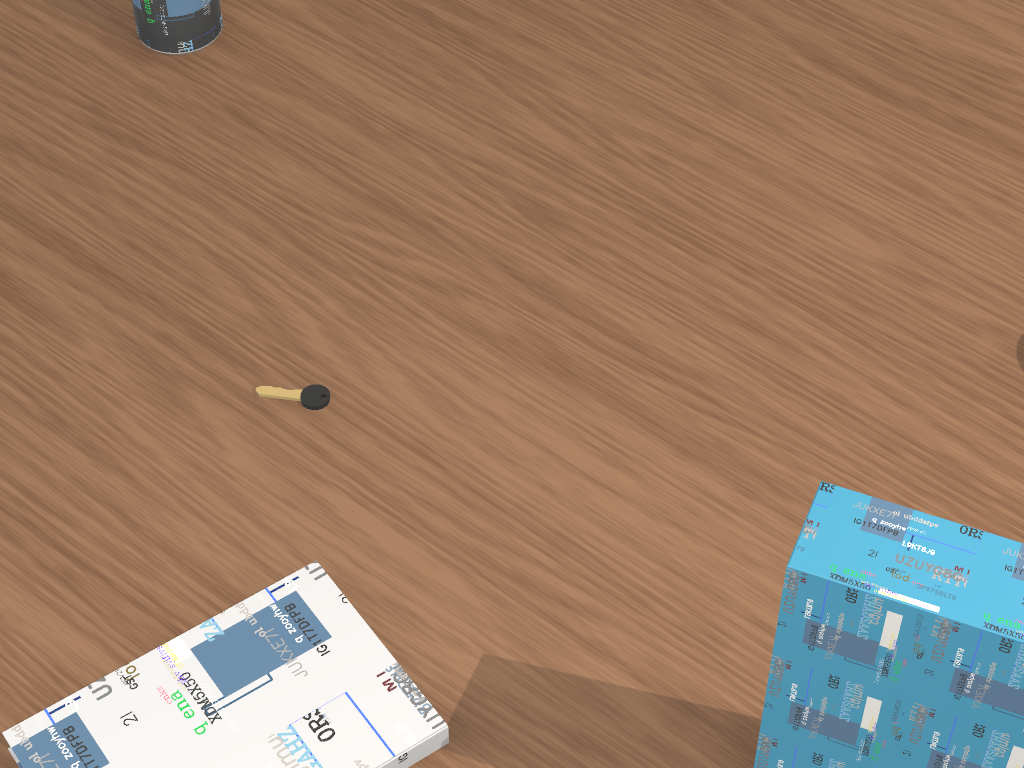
**The surface at 996,326 is how far from the camera?
(A) 1.34 m (B) 5.44 m (C) 2.70 m**
A

**Could you estimate how far the key located at 305,395 is from the camera?
(A) 1.30 m (B) 0.74 m (C) 2.30 m (D) 0.42 m**
A

**What depth does the camera see the surface at 49,203 at?
(A) 1.43 m (B) 0.73 m (C) 5.43 m (D) 2.78 m**
A

